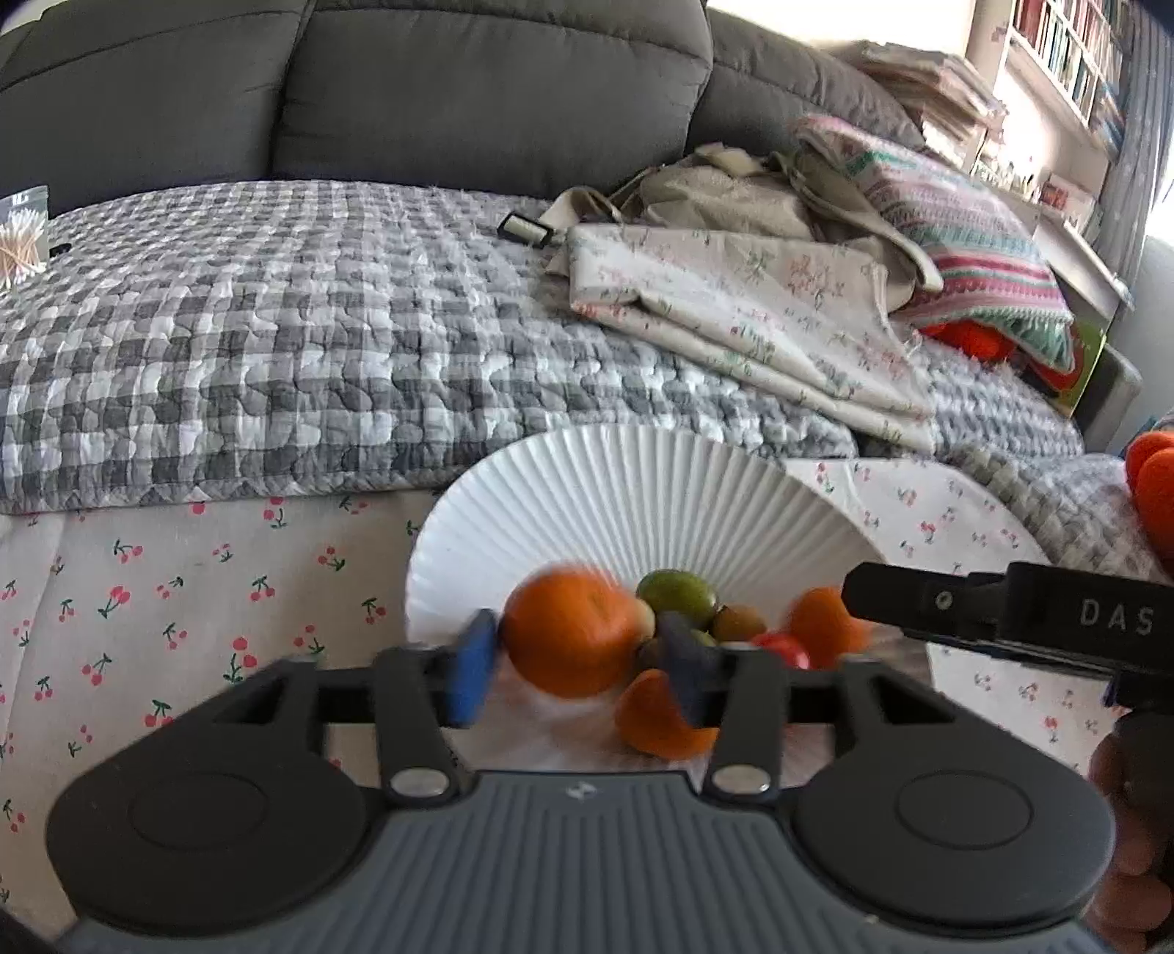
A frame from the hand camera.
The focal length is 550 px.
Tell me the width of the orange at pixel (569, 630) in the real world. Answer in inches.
I'd say 1.5 inches.
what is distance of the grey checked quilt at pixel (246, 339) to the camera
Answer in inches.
It's about 9.3 inches away.
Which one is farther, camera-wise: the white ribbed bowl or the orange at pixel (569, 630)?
The white ribbed bowl, it's more distant.
